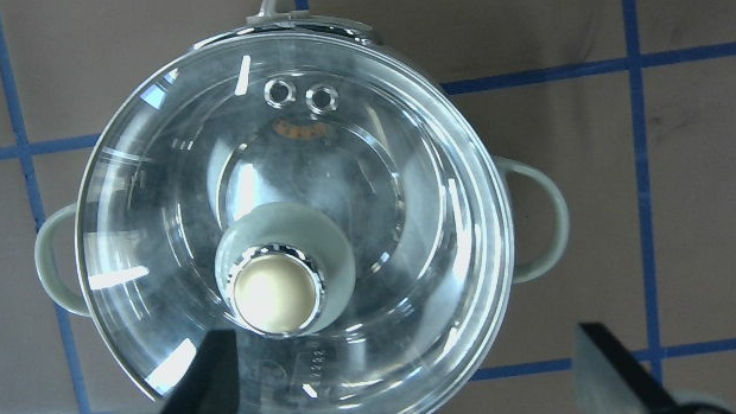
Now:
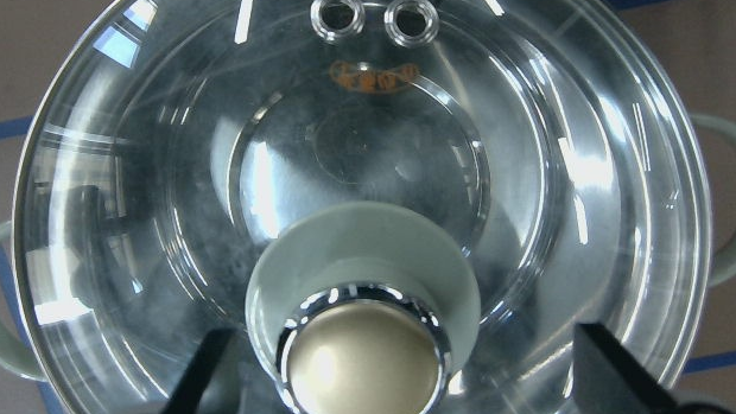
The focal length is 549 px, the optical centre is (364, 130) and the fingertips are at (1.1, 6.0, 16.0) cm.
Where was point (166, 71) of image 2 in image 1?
[179, 117]
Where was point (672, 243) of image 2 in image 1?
[496, 241]
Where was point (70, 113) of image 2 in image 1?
[118, 140]
